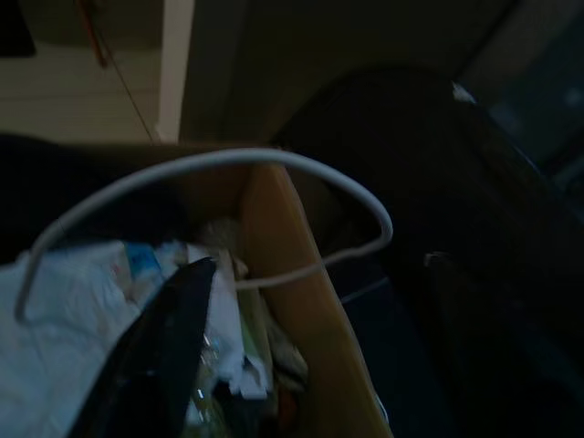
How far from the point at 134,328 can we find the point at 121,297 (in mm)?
289

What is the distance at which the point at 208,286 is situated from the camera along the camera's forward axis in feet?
0.332

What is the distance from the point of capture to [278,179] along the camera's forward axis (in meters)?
0.418

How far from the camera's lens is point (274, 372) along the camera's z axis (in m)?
0.377

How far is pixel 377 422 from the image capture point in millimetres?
289

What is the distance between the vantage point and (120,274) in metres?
0.361

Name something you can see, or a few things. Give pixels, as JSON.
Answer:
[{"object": "cable", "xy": [274, 160]}]

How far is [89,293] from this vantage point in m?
0.316

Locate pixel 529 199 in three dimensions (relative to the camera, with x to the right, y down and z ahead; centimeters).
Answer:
(20.6, -1.4, 32.2)

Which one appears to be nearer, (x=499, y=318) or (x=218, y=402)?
(x=499, y=318)

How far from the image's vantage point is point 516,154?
33.3 cm

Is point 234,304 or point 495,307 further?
point 234,304

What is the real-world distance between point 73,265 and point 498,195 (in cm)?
38.5

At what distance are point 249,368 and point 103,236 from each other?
194 mm

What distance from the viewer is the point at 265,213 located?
0.439 meters

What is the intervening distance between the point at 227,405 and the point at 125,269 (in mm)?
163

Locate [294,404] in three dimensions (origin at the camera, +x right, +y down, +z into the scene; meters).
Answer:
(0.001, 0.189, 0.370)
